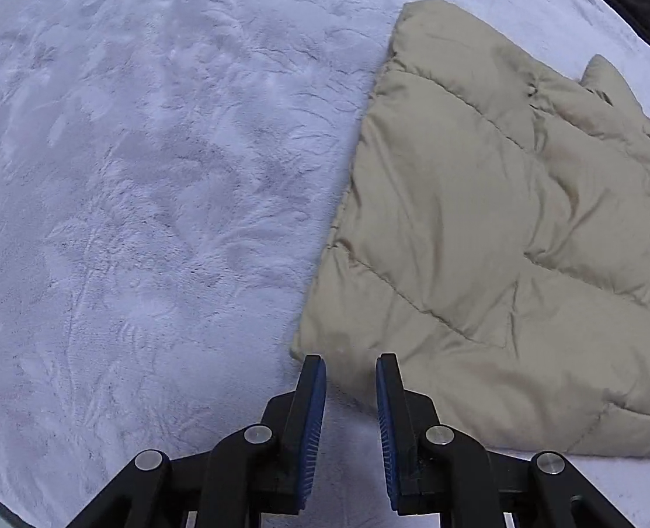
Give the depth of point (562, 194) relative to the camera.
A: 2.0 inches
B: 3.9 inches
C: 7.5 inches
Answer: C
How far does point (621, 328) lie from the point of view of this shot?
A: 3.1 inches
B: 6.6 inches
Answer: B
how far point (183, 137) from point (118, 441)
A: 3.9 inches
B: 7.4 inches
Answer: B
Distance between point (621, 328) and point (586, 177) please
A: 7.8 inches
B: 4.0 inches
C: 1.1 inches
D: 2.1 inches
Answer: B
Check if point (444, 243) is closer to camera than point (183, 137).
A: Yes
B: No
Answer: A
